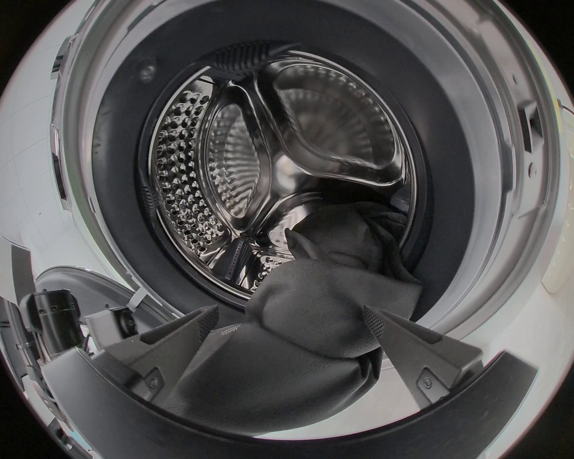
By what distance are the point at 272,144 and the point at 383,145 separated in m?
0.232

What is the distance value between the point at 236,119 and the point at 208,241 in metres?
0.305

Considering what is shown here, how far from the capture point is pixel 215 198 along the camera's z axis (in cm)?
40.1

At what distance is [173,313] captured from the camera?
0.569ft

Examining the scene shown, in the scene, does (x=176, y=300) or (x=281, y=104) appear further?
(x=281, y=104)

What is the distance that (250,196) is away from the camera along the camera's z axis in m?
0.377

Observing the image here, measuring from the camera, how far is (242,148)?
32.1 centimetres

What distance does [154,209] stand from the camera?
158 millimetres

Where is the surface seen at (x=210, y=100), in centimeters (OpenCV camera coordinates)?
(-16.9, -28.1, 25.6)

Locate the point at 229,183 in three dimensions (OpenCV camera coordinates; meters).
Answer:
(-0.151, -0.120, 0.383)

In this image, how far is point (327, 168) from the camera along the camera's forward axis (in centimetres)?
28.8

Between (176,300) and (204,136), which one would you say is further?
(204,136)

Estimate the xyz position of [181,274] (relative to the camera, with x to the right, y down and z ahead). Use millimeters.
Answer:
(-153, 65, 193)

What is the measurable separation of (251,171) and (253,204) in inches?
3.30

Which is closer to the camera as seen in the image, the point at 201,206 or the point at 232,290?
the point at 232,290

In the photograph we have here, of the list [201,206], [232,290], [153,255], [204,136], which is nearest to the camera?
[153,255]

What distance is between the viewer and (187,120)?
9.89 inches

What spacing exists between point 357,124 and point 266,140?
0.635 feet

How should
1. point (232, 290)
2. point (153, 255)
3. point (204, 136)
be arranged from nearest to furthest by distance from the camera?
point (153, 255) < point (232, 290) < point (204, 136)

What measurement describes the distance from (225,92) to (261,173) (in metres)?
0.205

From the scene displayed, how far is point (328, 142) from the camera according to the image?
276 mm

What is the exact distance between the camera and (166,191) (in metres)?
0.287

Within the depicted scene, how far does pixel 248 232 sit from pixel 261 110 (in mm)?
312
